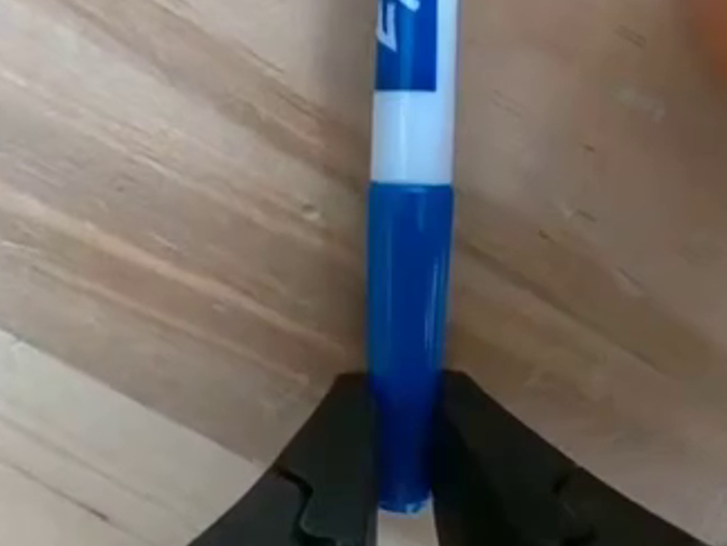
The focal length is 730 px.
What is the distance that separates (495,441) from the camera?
81mm

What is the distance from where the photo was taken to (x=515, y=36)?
0.104m

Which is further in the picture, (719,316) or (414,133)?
(719,316)

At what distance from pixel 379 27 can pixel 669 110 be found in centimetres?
4.6

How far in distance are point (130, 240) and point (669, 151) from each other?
81 mm

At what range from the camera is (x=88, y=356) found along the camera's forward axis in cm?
11.0

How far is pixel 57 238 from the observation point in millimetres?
106

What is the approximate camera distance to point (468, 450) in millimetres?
79

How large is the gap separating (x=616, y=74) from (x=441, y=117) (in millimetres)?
30

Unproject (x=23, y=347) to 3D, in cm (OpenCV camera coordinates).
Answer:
(-5.2, 1.2, 10.9)

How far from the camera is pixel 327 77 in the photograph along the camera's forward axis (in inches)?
4.10

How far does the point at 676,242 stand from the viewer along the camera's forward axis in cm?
11.0

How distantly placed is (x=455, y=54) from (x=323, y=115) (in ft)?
0.071

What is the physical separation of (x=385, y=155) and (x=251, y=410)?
0.149ft

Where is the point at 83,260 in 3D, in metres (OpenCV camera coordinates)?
(-0.042, -0.002, 0.107)

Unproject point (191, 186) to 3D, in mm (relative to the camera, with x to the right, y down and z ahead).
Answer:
(-25, -13, 106)

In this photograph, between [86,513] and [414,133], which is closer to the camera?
[414,133]

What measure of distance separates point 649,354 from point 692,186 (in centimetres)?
2.6

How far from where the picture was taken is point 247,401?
112mm

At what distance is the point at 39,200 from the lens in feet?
0.346
